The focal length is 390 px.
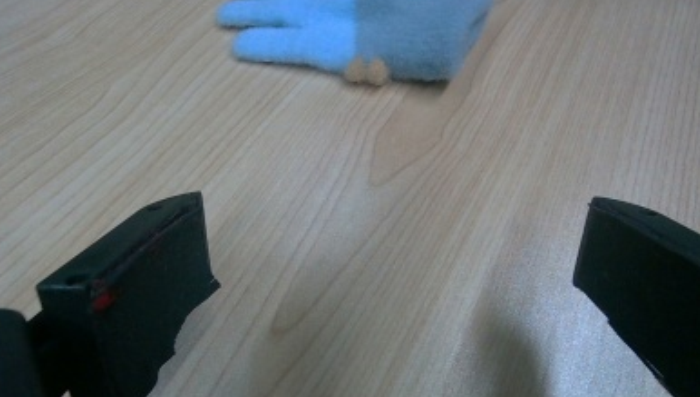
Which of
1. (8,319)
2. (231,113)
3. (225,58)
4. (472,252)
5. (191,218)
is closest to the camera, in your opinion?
(8,319)

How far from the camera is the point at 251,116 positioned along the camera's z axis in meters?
0.159

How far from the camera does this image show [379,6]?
170 millimetres

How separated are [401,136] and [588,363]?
9.2cm

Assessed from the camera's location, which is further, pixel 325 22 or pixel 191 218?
pixel 325 22

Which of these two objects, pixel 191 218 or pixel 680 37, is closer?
pixel 191 218

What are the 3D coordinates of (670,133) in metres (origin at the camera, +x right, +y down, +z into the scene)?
(0.120, -0.024, 0.145)

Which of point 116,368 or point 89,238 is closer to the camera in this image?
point 116,368

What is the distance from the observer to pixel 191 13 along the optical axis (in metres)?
0.205

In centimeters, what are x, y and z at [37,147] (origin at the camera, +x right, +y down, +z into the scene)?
(-12.4, -2.0, 15.6)

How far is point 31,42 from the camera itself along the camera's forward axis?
0.197 m

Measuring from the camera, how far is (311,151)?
147 mm

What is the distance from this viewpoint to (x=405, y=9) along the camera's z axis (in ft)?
0.543

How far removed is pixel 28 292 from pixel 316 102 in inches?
4.62

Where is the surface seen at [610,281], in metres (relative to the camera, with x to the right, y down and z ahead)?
(0.055, 0.018, 0.081)

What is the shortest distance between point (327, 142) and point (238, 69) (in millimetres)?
62

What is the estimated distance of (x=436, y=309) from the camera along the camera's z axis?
0.111 metres

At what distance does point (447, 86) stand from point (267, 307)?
0.113 m

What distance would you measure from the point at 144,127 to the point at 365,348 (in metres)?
0.124

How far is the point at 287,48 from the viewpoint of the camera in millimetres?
172

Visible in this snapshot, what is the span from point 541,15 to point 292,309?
181 mm

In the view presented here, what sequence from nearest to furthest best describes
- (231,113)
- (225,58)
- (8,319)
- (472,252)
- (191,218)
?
(8,319), (191,218), (472,252), (231,113), (225,58)

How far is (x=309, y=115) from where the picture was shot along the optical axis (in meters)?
0.158
